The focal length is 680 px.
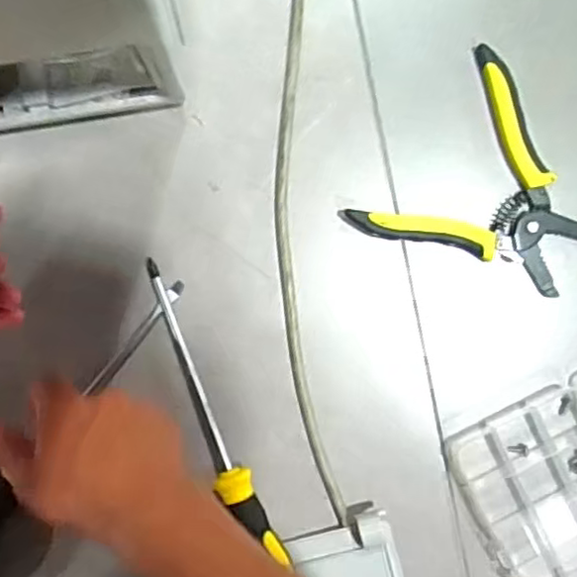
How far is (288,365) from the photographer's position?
45.5 cm

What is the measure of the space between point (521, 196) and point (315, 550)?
27.9 centimetres

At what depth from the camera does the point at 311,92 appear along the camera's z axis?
0.453 meters

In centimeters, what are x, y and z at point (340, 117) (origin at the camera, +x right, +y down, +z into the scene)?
(3.5, -11.4, 45.4)

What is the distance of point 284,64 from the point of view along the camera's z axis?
1.487ft

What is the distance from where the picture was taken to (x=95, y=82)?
0.432 meters

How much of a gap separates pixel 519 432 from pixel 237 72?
12.14 inches

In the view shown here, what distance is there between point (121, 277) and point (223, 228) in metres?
0.075

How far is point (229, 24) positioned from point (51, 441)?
0.932 ft

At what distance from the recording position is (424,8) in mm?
459

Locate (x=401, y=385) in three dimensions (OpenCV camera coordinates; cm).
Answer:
(7.8, 6.7, 46.5)

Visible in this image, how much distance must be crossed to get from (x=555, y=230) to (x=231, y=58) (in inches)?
9.67

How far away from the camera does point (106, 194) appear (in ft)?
1.482

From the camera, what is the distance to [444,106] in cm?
45.7

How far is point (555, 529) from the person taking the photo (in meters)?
0.471

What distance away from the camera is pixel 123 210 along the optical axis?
1.485ft

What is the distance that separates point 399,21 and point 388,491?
32.0 cm

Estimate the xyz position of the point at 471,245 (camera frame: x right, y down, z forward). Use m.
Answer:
(0.123, -0.029, 0.453)
